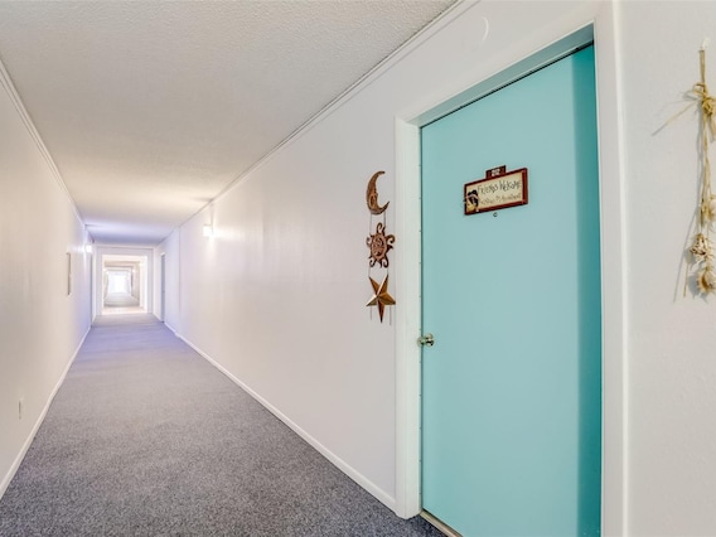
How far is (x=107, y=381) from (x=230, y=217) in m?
2.44

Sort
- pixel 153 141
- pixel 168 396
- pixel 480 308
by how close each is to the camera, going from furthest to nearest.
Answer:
pixel 168 396
pixel 153 141
pixel 480 308

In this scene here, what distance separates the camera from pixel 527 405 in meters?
1.50

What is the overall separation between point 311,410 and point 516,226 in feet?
6.66

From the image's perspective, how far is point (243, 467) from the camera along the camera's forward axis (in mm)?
2438

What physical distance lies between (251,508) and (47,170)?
3627 mm

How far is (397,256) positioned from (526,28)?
1.08 metres

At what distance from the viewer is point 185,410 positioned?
3484 mm

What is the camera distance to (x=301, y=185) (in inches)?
117

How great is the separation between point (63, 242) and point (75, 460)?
3144mm

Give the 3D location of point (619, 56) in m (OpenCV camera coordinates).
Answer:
(0.78, -0.63, 1.13)

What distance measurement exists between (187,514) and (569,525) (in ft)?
5.85

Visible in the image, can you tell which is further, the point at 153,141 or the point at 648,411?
the point at 153,141

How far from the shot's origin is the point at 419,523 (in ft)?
6.23

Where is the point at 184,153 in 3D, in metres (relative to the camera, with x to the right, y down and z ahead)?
(-1.61, -1.07, 3.45)

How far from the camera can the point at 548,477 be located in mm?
1425

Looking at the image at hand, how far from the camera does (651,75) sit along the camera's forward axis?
108 centimetres

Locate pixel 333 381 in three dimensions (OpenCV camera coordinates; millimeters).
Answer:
(-170, 765, 2546)

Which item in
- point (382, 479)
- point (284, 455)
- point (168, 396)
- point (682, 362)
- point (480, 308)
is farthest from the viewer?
point (168, 396)

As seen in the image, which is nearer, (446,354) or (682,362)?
(682,362)

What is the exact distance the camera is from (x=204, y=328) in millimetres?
5953

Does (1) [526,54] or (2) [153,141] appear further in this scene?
(2) [153,141]

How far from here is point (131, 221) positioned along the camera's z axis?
7.15 metres
